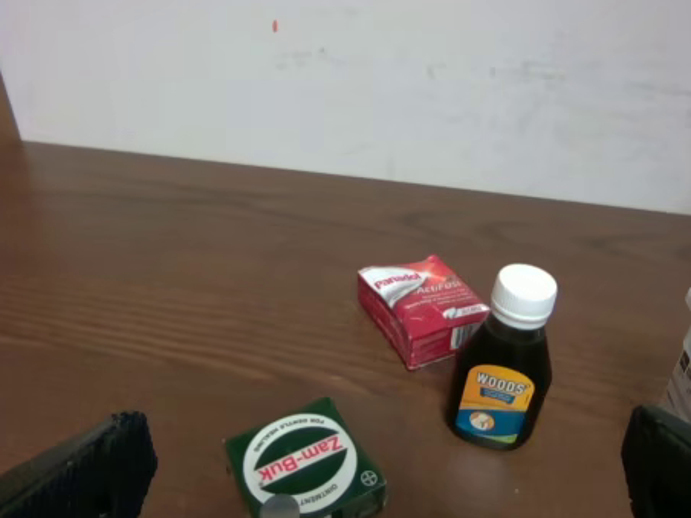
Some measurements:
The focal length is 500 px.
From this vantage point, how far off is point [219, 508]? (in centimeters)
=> approximately 25.4 cm
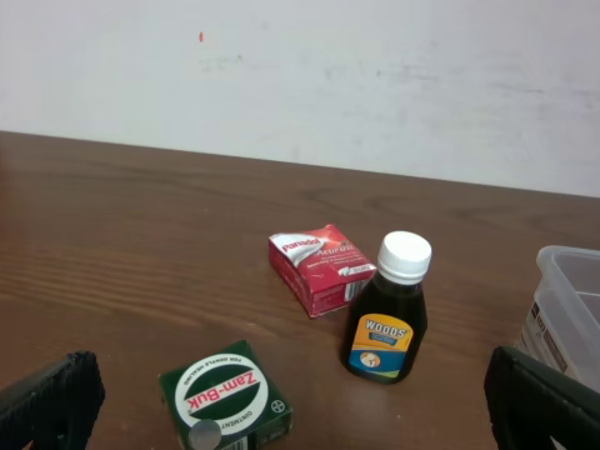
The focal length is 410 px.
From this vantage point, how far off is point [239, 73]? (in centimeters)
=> approximately 55.4 cm
